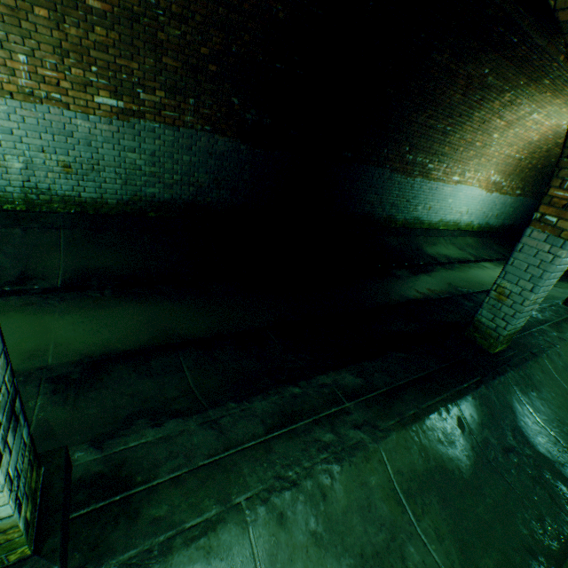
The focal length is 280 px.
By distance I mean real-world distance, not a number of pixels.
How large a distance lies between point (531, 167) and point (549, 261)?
1160cm

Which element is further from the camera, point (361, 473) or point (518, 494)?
point (518, 494)

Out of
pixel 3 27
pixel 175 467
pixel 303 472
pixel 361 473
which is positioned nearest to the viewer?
pixel 175 467

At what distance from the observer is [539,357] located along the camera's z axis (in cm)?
438

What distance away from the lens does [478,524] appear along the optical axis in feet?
7.77

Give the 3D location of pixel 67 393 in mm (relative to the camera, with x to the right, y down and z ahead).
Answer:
(-2002, 1015, 2631)

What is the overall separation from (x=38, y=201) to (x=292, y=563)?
19.1ft

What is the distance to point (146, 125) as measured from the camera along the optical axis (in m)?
4.78

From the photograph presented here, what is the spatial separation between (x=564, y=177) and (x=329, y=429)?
3512mm

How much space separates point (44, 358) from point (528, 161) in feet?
50.2

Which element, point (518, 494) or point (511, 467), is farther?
point (511, 467)

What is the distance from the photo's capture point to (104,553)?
5.06 ft

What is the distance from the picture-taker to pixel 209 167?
221 inches

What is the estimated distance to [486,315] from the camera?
12.3 feet

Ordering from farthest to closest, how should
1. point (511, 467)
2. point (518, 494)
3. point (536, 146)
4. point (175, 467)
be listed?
point (536, 146) > point (511, 467) > point (518, 494) > point (175, 467)

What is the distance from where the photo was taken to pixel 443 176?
9227mm

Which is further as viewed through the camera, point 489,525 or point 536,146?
point 536,146

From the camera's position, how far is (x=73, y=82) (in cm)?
409

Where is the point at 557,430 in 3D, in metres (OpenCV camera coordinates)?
(3.37, 1.81, 3.49)

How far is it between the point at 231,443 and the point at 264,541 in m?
0.64

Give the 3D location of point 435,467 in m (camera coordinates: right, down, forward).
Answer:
(1.38, 1.68, 2.60)

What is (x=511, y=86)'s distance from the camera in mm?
6703

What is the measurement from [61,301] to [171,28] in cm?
422
